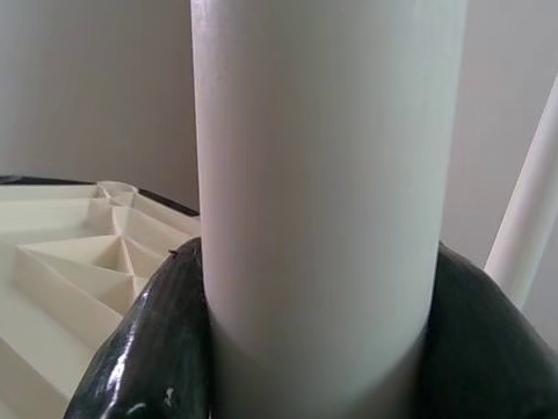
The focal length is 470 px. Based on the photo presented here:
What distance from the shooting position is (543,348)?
0.06 meters

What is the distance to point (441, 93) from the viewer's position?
0.203 ft

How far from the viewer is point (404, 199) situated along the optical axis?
61 mm

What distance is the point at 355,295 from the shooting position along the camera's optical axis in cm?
6.1

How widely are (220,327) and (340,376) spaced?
0.02 m

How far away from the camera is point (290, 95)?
0.06 metres

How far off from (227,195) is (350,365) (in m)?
0.03

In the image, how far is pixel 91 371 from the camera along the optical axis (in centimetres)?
6.0

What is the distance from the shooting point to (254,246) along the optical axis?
0.200 ft

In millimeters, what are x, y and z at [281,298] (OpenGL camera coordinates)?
(0, -12, -61)

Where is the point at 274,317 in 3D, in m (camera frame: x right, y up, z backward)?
(-0.001, -0.014, -0.062)

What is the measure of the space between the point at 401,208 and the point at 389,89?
0.050 feet

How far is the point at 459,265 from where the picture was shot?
0.07 meters

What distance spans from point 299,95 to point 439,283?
0.04 m

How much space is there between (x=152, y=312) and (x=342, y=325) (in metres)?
0.03

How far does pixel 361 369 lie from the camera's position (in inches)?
2.50

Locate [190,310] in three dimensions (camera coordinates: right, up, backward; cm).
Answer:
(-1.3, -1.4, -6.6)
